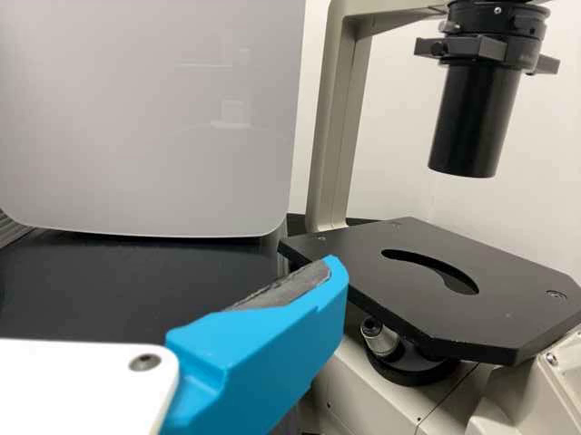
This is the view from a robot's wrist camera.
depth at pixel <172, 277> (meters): 0.34
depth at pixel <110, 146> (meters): 0.36
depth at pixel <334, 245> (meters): 0.32
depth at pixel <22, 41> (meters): 0.34
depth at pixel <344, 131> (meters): 0.38
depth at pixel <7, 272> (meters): 0.34
